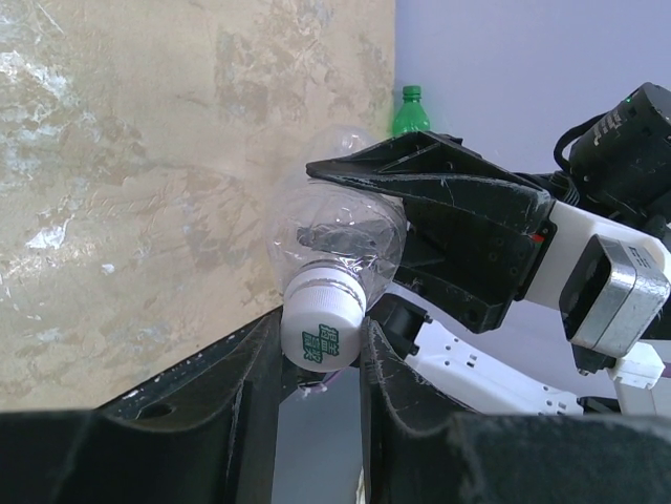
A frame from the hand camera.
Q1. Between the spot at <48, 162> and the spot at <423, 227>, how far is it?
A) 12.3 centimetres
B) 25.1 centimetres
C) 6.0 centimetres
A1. B) 25.1 centimetres

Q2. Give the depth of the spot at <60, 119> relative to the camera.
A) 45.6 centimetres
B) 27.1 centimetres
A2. B) 27.1 centimetres

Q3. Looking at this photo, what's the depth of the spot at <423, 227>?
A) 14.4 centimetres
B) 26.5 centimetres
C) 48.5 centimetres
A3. B) 26.5 centimetres

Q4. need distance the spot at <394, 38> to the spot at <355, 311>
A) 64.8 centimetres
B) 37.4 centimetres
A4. A) 64.8 centimetres

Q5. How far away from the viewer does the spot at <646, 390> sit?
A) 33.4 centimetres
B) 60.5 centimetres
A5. A) 33.4 centimetres

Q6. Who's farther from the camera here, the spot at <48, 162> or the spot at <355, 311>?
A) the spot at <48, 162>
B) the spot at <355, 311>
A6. A) the spot at <48, 162>

